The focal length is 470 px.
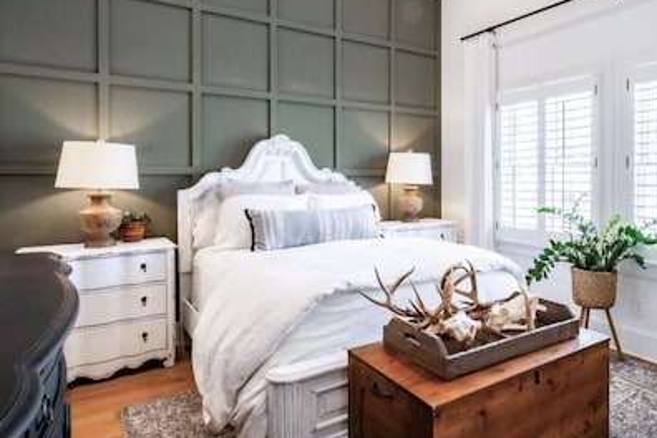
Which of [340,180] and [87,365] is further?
[340,180]

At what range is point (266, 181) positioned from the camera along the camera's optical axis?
12.2 feet

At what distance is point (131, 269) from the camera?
3066 millimetres

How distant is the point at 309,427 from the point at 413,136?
331 cm

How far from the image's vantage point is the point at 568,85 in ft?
10.6

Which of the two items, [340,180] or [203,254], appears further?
[340,180]

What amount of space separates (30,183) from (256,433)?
2.38 metres

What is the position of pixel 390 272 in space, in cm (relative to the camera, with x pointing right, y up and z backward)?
(29, -24, -213)

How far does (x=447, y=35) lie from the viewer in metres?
4.47

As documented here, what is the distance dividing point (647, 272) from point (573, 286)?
1.79 ft

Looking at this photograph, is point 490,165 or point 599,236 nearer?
point 599,236

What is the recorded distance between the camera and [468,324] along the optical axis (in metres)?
1.65

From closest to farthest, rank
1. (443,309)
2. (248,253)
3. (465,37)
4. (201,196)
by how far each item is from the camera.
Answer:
(443,309) < (248,253) < (201,196) < (465,37)

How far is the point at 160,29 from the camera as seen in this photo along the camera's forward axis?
347cm

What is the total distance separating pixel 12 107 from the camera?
318 cm

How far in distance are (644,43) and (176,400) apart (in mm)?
3548

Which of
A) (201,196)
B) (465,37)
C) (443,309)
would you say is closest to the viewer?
(443,309)

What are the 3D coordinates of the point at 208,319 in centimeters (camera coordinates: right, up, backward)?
(-52, -44, -229)

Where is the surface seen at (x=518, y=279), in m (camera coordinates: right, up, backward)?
(1.03, -0.32, -2.45)

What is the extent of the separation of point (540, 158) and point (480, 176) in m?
0.62

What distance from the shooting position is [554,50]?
3.34 meters

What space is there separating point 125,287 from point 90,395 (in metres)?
0.58

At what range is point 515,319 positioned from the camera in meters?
1.76
